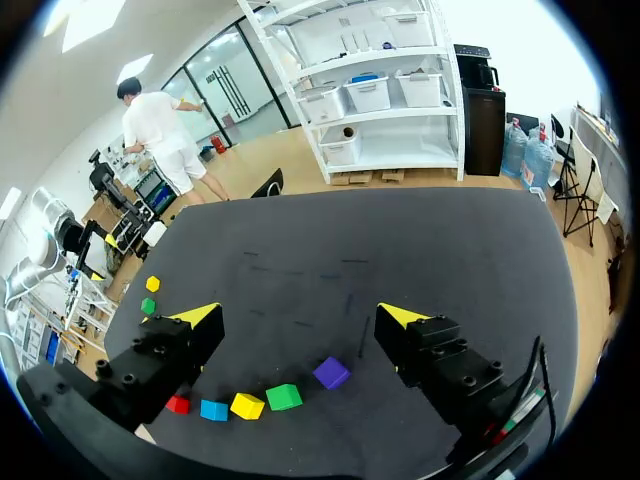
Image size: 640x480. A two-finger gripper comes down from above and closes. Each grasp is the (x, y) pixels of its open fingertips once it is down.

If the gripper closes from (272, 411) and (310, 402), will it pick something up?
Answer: Yes

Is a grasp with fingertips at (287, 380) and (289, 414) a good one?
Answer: Yes

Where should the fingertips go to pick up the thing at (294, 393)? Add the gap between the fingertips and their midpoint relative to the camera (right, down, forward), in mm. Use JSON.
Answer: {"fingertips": [[260, 391], [319, 402]], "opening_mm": 86, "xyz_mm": [-24, 211, 210]}

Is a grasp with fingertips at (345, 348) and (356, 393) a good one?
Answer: No

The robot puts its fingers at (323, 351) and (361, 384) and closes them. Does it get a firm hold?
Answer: Yes

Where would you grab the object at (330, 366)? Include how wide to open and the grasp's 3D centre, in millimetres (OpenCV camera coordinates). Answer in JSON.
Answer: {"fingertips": [[319, 388], [350, 359]], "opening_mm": 53, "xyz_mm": [35, 172, 215]}

